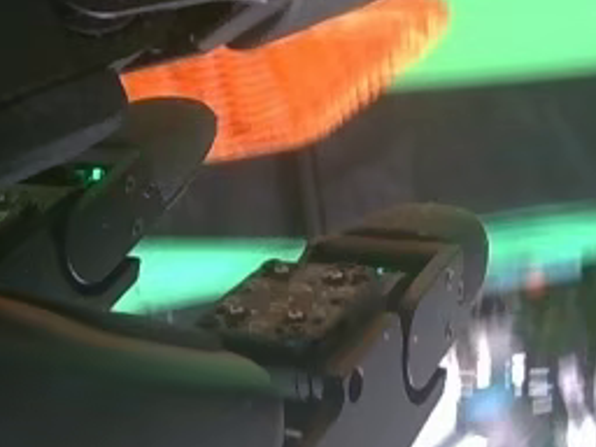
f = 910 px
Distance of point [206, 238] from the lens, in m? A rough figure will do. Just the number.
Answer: 0.92
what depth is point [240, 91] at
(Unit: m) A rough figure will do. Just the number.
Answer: 0.45
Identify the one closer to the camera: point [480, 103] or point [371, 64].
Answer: point [371, 64]
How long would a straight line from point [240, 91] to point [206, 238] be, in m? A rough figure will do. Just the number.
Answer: 0.48
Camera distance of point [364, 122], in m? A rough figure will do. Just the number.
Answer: 0.97
